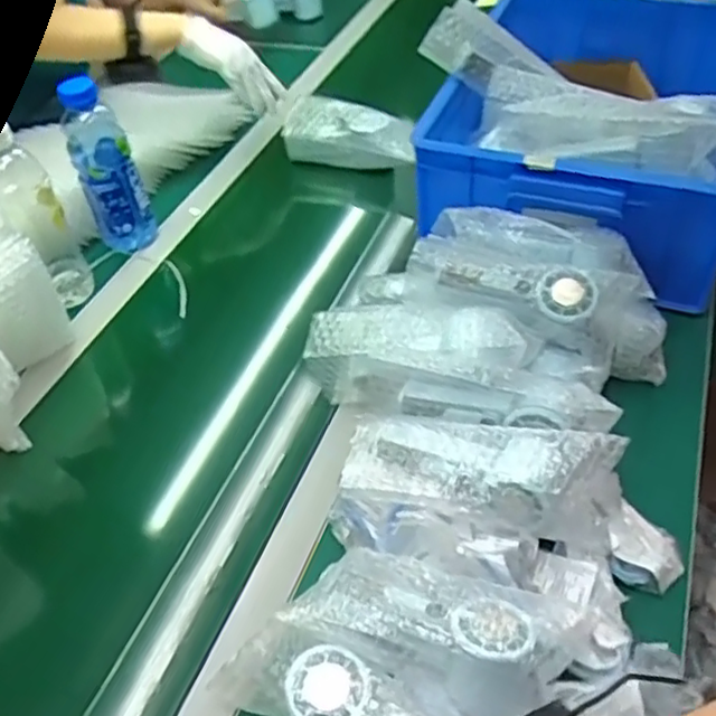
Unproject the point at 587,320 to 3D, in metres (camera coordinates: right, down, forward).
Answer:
(0.207, -0.034, 0.654)

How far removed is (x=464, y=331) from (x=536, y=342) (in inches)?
3.22

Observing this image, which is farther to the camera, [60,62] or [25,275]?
[60,62]

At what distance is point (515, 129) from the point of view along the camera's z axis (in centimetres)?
75.3

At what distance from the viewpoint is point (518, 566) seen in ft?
1.81

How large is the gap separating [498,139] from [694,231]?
219mm

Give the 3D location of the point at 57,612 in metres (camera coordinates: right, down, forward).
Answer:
(-0.371, 0.314, 0.899)

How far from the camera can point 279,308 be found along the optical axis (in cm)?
125.6

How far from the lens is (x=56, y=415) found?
0.84 metres

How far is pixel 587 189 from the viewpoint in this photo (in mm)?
723

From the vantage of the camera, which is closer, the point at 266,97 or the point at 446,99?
the point at 446,99

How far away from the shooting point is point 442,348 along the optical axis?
2.099ft

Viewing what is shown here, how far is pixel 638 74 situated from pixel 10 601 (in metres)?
1.07

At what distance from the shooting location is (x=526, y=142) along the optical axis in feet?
2.50

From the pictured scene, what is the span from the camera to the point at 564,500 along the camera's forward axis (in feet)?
1.80

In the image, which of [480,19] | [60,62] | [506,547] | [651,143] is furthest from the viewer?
[60,62]

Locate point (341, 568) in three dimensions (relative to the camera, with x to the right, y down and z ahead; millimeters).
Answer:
(-12, 159, 547)

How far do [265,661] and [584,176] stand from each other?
1.724 ft

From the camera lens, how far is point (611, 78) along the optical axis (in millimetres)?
1027

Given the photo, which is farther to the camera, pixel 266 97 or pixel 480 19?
pixel 266 97

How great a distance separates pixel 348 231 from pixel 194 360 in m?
0.38

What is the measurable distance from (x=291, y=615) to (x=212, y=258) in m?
0.79

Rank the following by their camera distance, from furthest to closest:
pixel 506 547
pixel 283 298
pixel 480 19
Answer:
pixel 283 298
pixel 480 19
pixel 506 547
